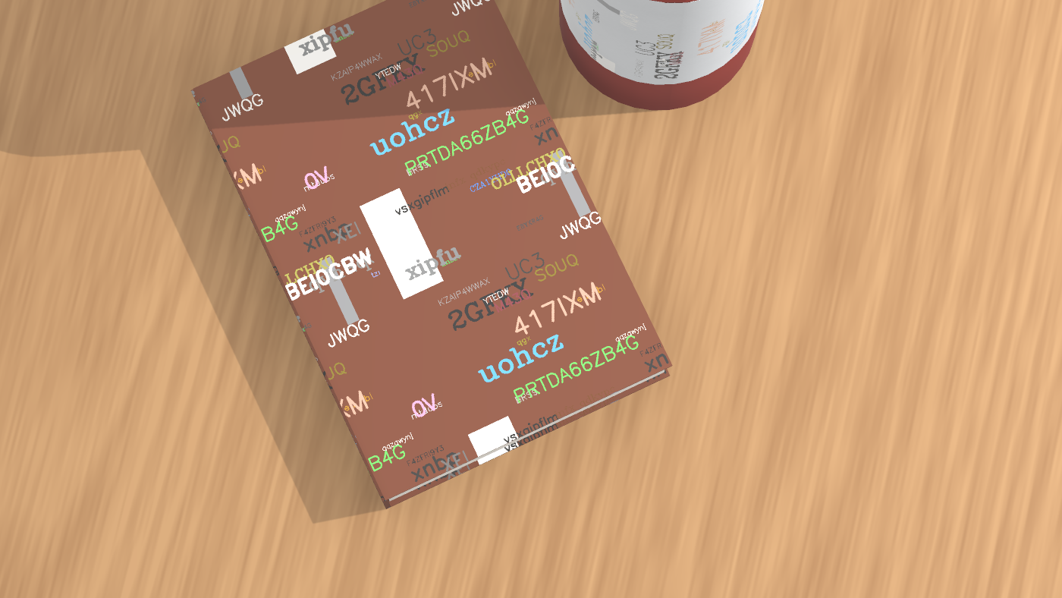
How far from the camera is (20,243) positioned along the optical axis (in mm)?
1201

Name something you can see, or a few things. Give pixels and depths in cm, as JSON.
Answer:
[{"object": "book", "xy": [431, 237], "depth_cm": 117.6}]

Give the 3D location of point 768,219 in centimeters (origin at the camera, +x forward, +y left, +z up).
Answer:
(120.2, -9.0, 3.0)

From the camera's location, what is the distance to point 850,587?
1176mm

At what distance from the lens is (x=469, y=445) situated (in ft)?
3.813

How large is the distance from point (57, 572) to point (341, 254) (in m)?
0.158

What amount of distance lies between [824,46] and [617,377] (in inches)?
6.15

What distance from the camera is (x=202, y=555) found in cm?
118.0

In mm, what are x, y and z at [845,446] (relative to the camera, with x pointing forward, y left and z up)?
(1186, -117, -55)

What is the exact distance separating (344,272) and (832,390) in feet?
0.615

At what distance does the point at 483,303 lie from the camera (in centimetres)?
117.2

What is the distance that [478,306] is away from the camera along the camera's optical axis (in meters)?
1.171

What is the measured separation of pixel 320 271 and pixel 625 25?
0.157 m

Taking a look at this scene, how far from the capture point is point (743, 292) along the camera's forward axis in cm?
119.7

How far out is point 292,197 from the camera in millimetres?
1179
